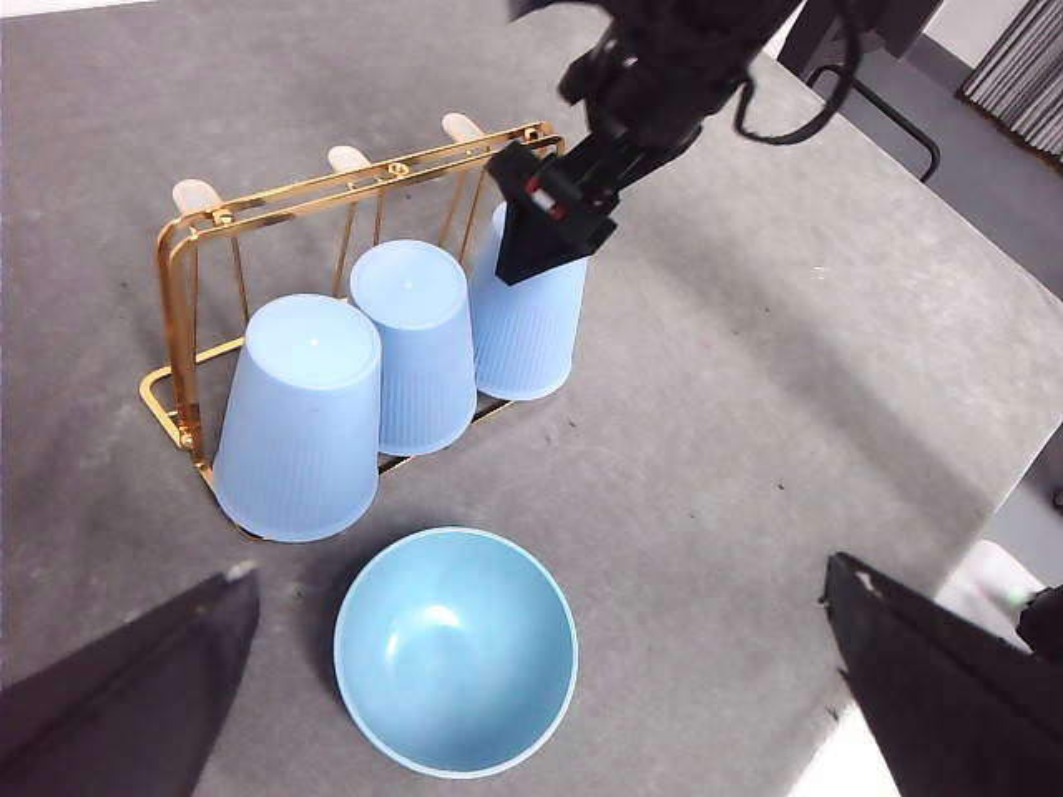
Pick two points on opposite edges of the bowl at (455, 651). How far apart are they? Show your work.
Actual size ≈ 12.4 cm
Opposite edges: (334, 653), (577, 653)
Size in pixels = 577 − 334 = 243 px
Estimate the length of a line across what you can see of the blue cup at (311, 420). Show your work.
Actual size ≈ 7.0 cm
Opposite edges: (228, 402), (377, 435)
Size in pixels = √((377 − 228)² + (435 − 402)²) = 153 px
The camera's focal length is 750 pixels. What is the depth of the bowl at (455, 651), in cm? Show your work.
Depth = focal length × actual size ÷ size in pixels = 750 × 12.4 ÷ 243 = 38.3 cm
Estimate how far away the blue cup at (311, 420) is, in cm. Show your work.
Depth = focal length × actual size ÷ size in pixels = 750 × 7.0 ÷ 153 = 34.3 cm
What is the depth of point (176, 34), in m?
0.658
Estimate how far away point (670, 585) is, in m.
0.496
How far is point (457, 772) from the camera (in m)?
0.349
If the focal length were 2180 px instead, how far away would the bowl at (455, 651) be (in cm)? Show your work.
Depth = focal length × actual size ÷ size in pixels = 2180 × 12.4 ÷ 243 = 111.2 cm
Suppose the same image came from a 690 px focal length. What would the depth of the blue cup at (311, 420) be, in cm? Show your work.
Depth = focal length × actual size ÷ size in pixels = 690 × 7.0 ÷ 153 = 31.6 cm
